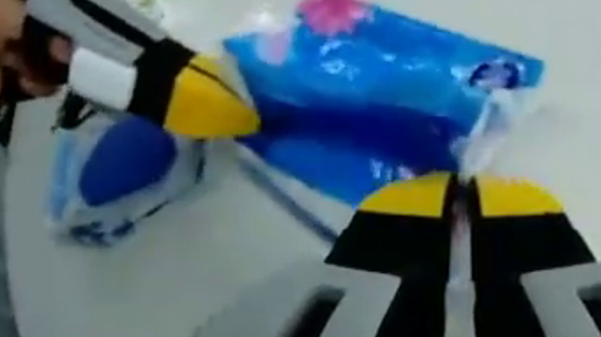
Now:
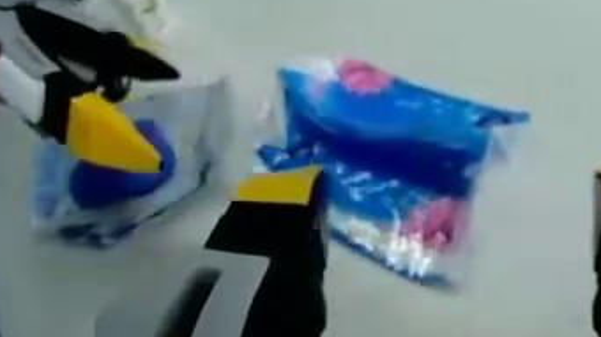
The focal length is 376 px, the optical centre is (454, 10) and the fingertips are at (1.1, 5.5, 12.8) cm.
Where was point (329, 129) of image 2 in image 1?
[292, 101]
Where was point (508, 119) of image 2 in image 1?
[514, 75]
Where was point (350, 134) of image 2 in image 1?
[316, 105]
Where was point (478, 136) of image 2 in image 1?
[469, 103]
